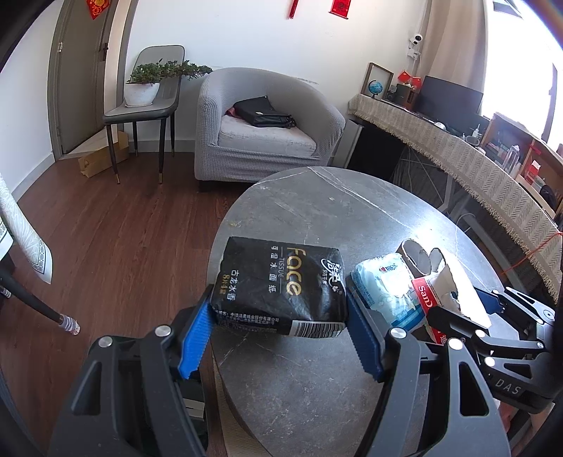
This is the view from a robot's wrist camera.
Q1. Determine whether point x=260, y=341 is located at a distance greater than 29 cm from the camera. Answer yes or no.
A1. No

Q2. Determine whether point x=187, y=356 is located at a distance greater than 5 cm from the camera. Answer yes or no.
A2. Yes

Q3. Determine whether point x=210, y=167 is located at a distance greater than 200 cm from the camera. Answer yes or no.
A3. No

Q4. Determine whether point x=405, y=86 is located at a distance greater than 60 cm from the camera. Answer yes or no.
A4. Yes

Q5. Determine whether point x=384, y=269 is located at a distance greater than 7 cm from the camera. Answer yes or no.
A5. Yes

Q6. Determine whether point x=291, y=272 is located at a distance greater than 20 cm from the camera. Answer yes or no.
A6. No

